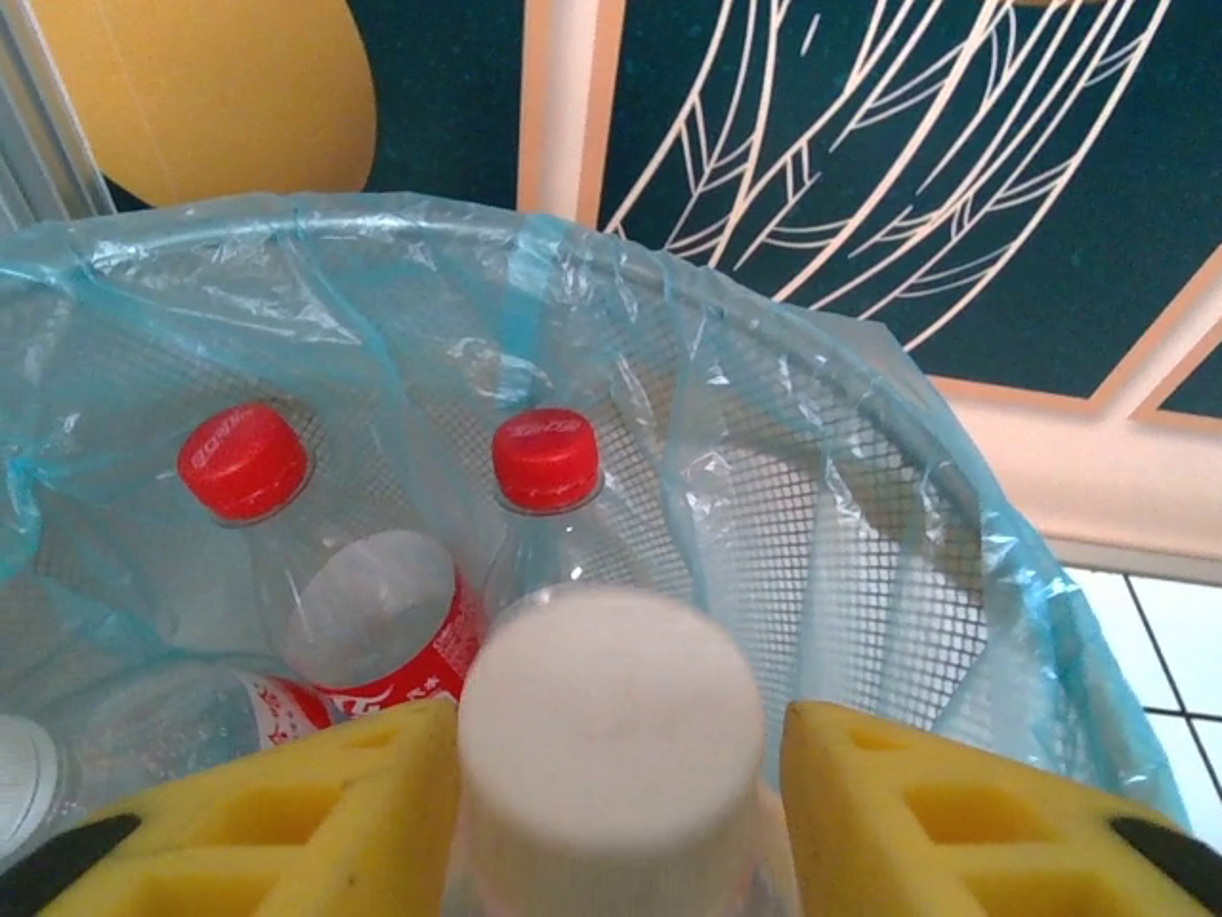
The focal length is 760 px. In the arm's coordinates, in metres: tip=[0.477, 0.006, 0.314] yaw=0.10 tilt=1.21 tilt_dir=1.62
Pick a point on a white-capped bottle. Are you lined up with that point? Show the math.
White-capped bottle: at (611, 736)
Where the gripper would land if lowered straight down: (618, 737)
Offset right in the image ≈ -0.003 m
Offset up in the image ≈ -0.006 m
Image right, in the arm's axes = (cos(yaw), sin(yaw)) = (cos(0.10), sin(0.10)) = (0.995, 0.100)
Image up, in the arm's axes = (-sin(yaw), cos(yaw)) = (-0.100, 0.995)
Move = offset right * image right + offset up * image up = -0.003 * (0.995, 0.100) + (-0.006) * (-0.100, 0.995) = (-0.002, -0.006) m
New position = tip + move = (0.477, 0.006) + (-0.002, -0.006) = (0.475, 0.000) m
Distance to move = sqrt((-0.002)^2 + (-0.006)^2) = 0.006 m
Lined up (within 0.02 m)? 0.006 < 0.02, so yes
